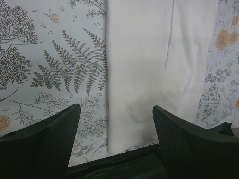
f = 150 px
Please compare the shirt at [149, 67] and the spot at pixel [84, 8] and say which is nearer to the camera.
Between the shirt at [149, 67] and the spot at pixel [84, 8], the one more in the foreground is the spot at pixel [84, 8].
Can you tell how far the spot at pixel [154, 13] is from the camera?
The camera sees the spot at pixel [154, 13] at a depth of 25.0 centimetres.
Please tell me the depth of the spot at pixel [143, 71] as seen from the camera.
The depth of the spot at pixel [143, 71] is 26.9 centimetres.
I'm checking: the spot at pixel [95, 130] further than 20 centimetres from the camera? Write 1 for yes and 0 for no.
1
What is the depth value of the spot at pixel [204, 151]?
In this image, the depth of the spot at pixel [204, 151] is roughly 6.1 centimetres.
